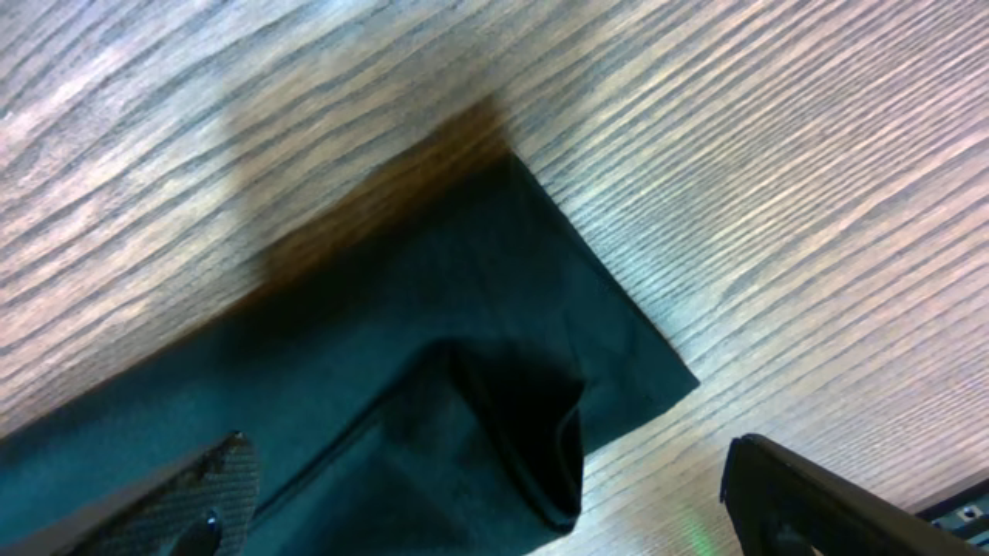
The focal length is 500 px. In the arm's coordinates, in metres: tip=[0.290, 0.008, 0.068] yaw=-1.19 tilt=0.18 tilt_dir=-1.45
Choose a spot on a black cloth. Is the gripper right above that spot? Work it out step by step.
Black cloth: pixel (424, 380)
Where the gripper would land: (451, 284)
Gap right in the picture ~ -0.010 m
Gap up in the picture ~ -0.037 m
Picture right, in the arm's axes = (cos(yaw), sin(yaw)) = (cos(-1.19), sin(-1.19)) = (0.372, -0.928)
Picture up, in the arm's axes = (-sin(yaw), cos(yaw)) = (0.928, 0.372)
Move = gap right * picture right + gap up * picture up = -0.010 * (0.372, -0.928) + (-0.037) * (0.928, 0.372) = (-0.038, -0.004) m
Target = tip + move = (0.290, 0.008) + (-0.038, -0.004) = (0.252, 0.004) m
Length of the move = sqrt((-0.038)**2 + (-0.004)**2) = 0.038 m
Lined up (within 0.02 m)? 0.038 >= 0.02, so no
